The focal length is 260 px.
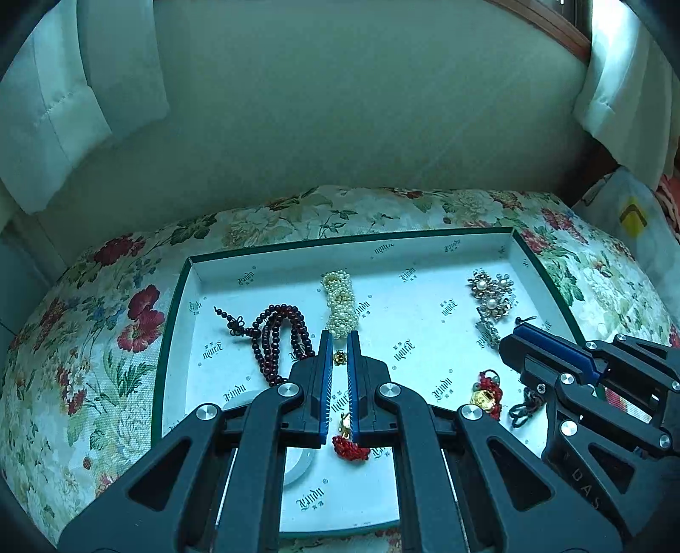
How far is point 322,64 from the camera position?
0.267m

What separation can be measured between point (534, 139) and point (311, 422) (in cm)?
63.4

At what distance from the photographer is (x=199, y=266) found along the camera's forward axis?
0.704 feet

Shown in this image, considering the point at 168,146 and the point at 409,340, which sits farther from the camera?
the point at 168,146

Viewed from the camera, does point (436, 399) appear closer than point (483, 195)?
Yes

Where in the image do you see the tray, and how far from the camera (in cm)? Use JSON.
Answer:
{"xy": [179, 294], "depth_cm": 18.8}

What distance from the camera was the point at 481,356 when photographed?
18.2cm

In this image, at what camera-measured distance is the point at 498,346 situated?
0.186 metres

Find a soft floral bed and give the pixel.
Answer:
(85, 340)

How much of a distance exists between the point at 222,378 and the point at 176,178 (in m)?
0.323

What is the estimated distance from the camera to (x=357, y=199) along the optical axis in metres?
0.322

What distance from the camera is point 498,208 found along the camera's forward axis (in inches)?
13.86

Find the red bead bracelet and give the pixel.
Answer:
(276, 336)

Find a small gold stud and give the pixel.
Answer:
(339,357)

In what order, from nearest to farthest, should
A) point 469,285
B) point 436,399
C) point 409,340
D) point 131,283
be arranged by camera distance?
point 436,399 → point 409,340 → point 469,285 → point 131,283

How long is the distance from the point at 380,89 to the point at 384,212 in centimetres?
19.3

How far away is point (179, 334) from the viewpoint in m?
0.177

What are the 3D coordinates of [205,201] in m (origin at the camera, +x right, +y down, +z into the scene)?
(-0.216, -0.118, 0.374)

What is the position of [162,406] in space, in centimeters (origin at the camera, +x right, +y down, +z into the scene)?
(-11.9, 8.8, 13.0)

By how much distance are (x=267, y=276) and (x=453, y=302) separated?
0.554 feet

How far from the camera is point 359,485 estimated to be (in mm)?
126
